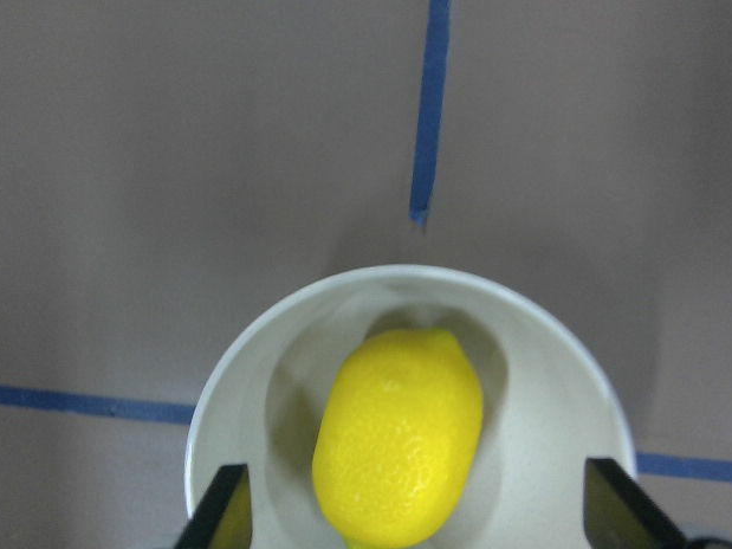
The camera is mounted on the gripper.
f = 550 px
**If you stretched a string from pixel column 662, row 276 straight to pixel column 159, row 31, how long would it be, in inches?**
about 9.6 in

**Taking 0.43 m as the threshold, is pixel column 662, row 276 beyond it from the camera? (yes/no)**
no

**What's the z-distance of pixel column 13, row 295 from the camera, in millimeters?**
about 266 mm

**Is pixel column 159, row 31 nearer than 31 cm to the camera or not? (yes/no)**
yes

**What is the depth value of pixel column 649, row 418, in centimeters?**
about 24.2 cm

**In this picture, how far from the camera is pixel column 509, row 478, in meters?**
about 0.239 m

